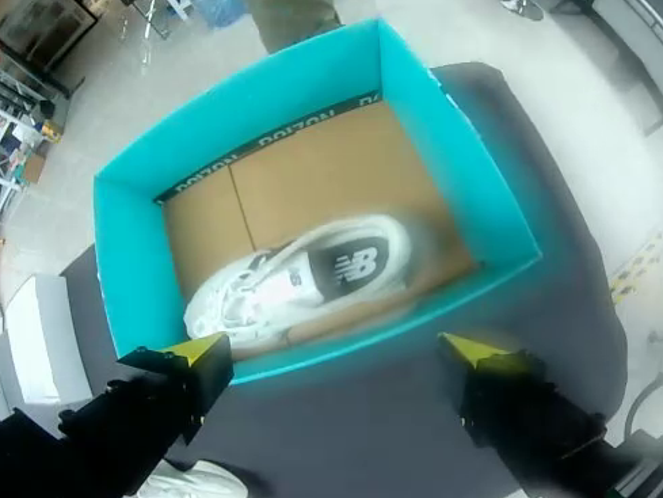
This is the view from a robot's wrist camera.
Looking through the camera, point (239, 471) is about 0.342m away.
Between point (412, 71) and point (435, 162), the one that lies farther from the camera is point (435, 162).
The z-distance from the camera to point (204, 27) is 1.537m.
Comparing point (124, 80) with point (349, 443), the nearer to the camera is point (349, 443).
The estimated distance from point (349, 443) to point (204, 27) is 2.497m.
